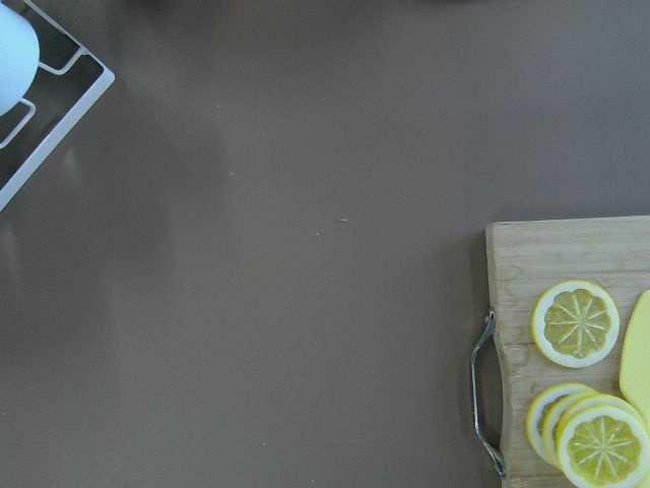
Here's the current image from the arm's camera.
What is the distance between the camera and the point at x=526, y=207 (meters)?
Looks like 0.346 m.
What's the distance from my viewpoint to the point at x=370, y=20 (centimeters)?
I'd say 35.7 cm.
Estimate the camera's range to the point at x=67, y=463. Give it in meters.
0.347 m.
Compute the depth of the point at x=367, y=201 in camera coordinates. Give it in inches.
I'd estimate 13.8 in.
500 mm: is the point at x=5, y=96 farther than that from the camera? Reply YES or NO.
NO
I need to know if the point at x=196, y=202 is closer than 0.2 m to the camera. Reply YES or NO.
NO
